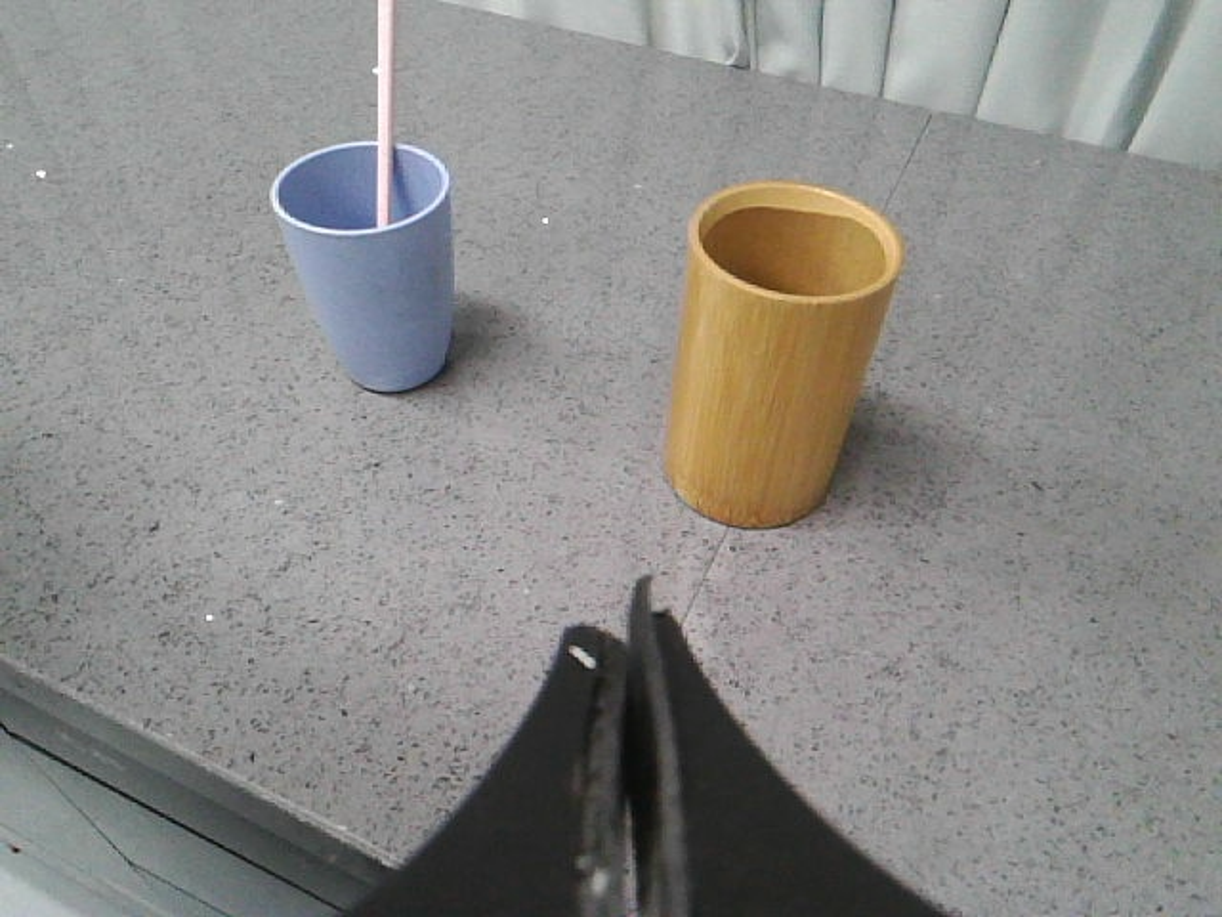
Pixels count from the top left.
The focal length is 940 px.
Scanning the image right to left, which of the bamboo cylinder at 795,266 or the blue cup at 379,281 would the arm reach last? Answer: The blue cup.
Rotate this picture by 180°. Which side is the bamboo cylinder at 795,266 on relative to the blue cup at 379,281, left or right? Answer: Left.
